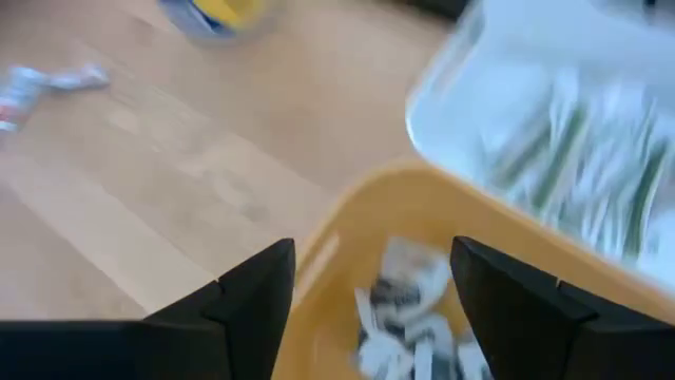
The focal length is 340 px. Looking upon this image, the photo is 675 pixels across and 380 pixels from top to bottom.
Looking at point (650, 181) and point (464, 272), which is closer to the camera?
point (464, 272)

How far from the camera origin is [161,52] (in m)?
0.31

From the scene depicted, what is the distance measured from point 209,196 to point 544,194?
0.759 ft

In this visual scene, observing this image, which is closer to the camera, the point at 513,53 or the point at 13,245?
the point at 513,53

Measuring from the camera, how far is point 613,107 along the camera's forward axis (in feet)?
0.71

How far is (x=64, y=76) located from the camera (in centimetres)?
32.1

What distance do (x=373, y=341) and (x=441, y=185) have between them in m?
0.10

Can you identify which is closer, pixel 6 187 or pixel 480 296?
pixel 480 296

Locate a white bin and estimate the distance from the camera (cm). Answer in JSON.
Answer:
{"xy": [559, 127], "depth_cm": 21.9}

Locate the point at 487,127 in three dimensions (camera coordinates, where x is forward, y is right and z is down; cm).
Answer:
(22.8, 9.9, -4.3)

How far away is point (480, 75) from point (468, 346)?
6.36 inches

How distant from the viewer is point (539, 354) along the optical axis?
0.216 ft

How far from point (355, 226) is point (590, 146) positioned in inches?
6.22

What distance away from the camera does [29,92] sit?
323 mm

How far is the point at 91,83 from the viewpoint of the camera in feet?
1.03

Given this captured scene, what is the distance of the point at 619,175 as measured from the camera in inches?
8.09

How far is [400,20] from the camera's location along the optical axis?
10.59 inches

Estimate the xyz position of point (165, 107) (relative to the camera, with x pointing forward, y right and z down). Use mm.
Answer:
(290, -149, -72)
